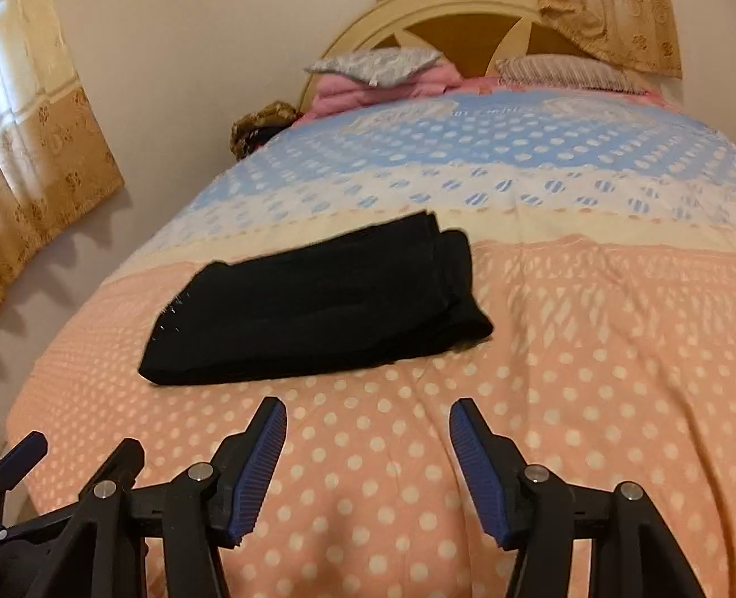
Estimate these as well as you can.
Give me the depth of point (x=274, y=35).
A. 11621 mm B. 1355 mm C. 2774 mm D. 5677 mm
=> B. 1355 mm
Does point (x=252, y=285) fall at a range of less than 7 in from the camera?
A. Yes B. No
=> B. No
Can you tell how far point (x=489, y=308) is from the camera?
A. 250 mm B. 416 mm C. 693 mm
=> A. 250 mm
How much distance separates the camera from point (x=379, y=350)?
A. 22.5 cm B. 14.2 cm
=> A. 22.5 cm
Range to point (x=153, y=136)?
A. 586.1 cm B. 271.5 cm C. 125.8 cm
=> C. 125.8 cm
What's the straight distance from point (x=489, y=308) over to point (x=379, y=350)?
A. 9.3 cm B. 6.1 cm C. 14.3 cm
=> A. 9.3 cm
